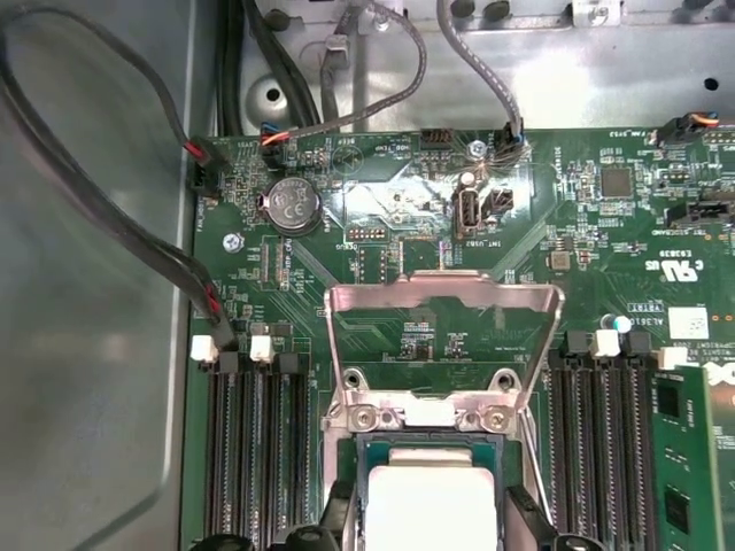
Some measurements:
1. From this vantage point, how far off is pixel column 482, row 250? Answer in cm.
17.1 centimetres
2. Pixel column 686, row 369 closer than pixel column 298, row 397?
Yes
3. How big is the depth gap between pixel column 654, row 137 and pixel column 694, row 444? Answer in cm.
3.8 centimetres
